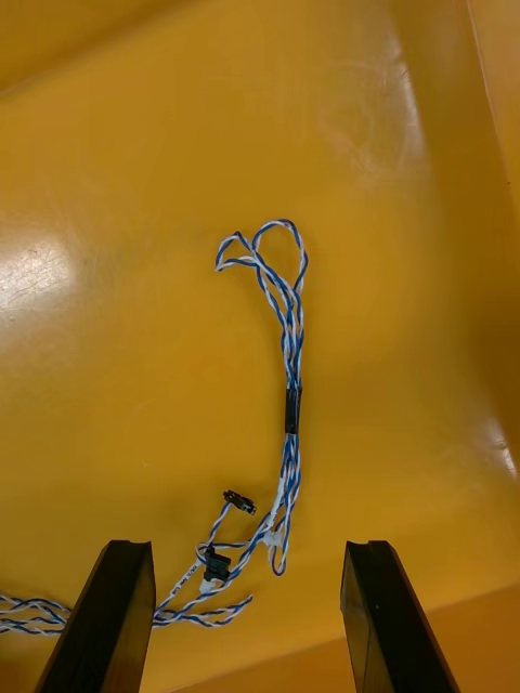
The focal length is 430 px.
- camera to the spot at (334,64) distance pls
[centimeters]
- 13.7 centimeters.
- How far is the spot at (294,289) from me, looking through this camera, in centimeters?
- 15.1 centimeters.
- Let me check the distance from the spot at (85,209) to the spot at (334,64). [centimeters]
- 9.6 centimeters.
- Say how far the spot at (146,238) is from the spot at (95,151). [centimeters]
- 3.3 centimeters.
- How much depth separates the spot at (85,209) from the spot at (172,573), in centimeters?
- 4.3 centimeters.
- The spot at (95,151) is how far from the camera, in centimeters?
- 14.4 centimeters.
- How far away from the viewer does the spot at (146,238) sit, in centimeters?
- 15.2 centimeters.
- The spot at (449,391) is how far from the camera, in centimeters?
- 16.9 centimeters.
